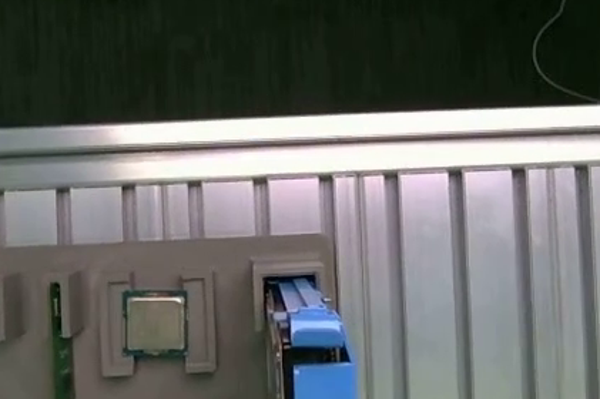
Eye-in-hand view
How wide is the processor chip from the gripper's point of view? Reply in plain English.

roughly 35 millimetres

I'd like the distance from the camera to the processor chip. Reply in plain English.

Close to 317 millimetres.

